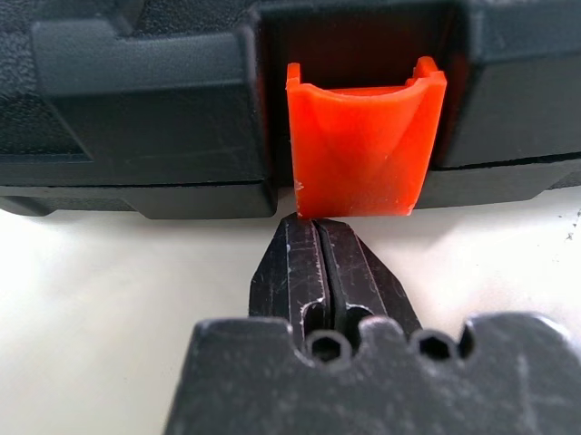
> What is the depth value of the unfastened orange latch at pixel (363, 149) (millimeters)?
66 mm
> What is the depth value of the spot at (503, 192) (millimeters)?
92 mm
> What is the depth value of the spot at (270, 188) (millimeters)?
86 mm
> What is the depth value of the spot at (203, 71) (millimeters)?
59 mm
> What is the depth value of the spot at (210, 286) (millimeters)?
104 mm
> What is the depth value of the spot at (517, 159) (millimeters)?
75 mm
